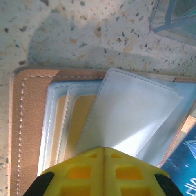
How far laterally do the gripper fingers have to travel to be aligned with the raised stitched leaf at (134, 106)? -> right by 19 millimetres
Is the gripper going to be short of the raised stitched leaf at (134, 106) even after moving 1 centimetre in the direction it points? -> yep
